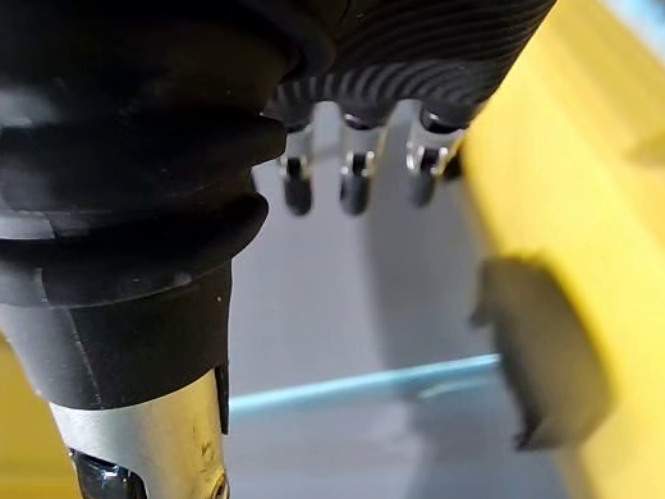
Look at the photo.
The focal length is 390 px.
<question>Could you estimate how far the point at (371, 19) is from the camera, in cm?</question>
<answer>7.3</answer>
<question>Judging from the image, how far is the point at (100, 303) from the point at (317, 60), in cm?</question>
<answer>5.6</answer>
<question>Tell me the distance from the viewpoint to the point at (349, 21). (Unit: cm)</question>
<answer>7.1</answer>
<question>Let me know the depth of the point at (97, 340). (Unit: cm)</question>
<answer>6.5</answer>
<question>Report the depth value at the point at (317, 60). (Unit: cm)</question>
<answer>7.0</answer>
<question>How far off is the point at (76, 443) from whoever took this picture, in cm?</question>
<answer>7.6</answer>
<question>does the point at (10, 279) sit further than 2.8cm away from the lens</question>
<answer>yes</answer>
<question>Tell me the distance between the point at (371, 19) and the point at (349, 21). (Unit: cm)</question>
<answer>0.5</answer>
